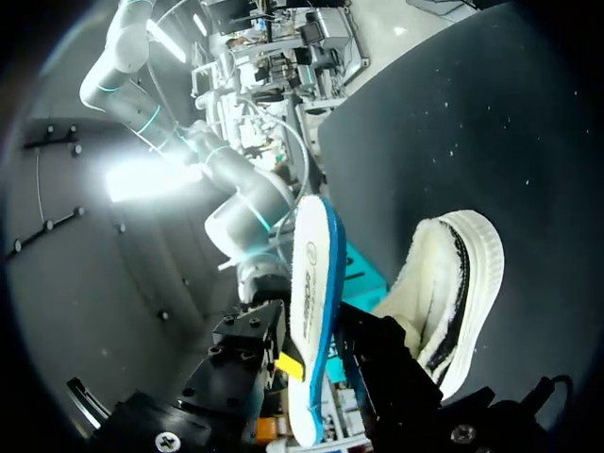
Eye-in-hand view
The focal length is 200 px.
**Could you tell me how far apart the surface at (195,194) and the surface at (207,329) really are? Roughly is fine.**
Around 2.8 metres, point to point.

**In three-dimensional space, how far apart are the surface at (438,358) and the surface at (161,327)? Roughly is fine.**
I'd say 3.4 metres.

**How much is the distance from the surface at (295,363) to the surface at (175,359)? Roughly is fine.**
Close to 3.5 metres.

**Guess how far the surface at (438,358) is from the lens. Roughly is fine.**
About 0.1 metres.

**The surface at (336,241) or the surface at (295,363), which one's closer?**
I'd say the surface at (336,241).

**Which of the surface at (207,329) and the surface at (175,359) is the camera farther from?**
The surface at (207,329) is the farther one.

